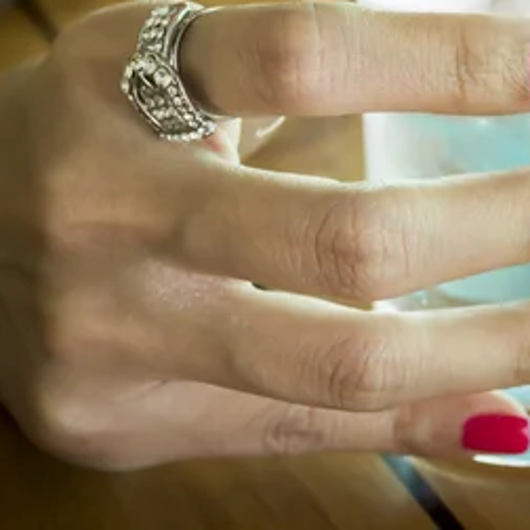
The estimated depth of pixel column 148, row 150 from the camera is 34 centimetres.
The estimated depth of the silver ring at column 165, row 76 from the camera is 34 centimetres.
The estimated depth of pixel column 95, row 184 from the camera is 35 centimetres.
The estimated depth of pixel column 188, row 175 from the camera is 34 centimetres.
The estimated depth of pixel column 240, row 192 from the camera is 34 centimetres.
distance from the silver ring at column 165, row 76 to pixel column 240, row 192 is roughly 2 centimetres
